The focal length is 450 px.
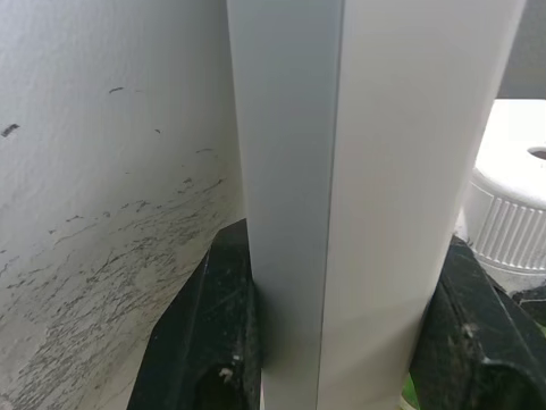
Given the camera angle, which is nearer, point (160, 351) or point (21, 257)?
point (160, 351)

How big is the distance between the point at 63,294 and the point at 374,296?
0.074 meters

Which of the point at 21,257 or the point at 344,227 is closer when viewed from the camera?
the point at 344,227

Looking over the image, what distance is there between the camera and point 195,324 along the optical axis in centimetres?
6.3

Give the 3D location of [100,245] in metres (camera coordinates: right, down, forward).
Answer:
(-0.040, 0.009, 0.105)

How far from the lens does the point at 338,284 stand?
0.200 ft

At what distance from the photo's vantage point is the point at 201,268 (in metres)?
0.073

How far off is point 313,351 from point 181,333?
0.070 feet

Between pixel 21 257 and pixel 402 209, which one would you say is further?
pixel 21 257

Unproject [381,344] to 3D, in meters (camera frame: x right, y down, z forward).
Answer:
(0.017, 0.022, 0.070)

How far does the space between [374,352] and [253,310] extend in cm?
2.0

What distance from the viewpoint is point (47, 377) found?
0.368 ft

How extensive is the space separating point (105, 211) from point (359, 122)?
7.0cm

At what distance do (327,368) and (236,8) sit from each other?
0.055 metres

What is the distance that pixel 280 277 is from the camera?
0.065 meters

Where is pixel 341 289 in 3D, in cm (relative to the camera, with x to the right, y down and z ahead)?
(0.9, 1.2, 6.2)

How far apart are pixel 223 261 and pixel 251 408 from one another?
0.022 meters

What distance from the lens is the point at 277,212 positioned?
59 millimetres

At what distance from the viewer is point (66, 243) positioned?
0.098 meters

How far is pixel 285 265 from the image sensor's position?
0.063m

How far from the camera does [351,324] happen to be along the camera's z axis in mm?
66
